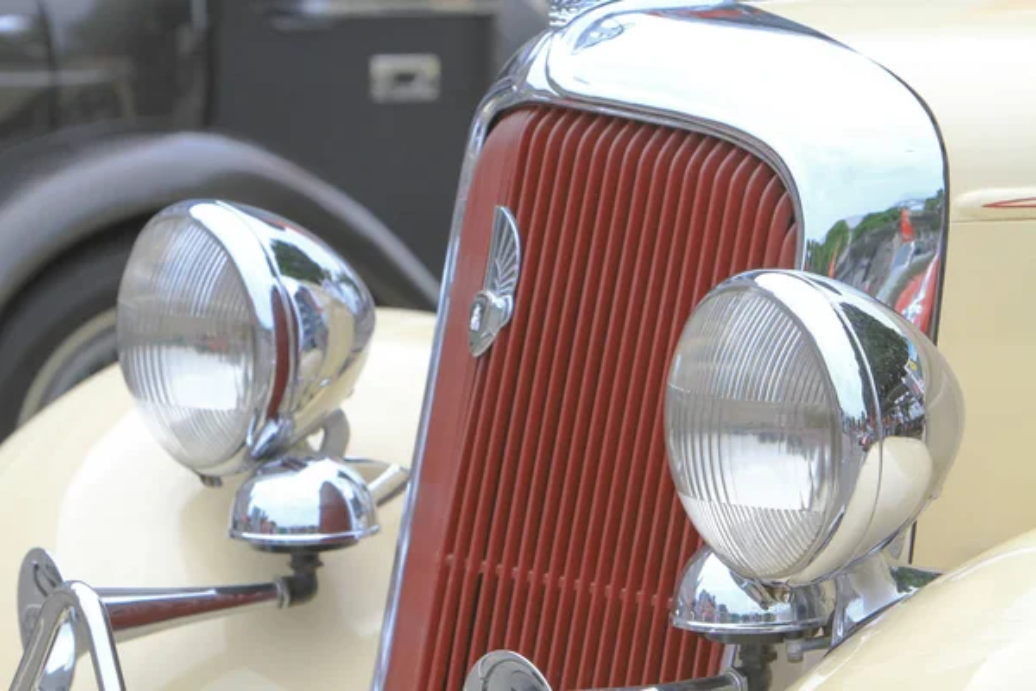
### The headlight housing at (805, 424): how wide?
roughly 0.22 m

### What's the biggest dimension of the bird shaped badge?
roughly 0.13 m

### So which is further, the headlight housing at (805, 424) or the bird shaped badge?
the bird shaped badge

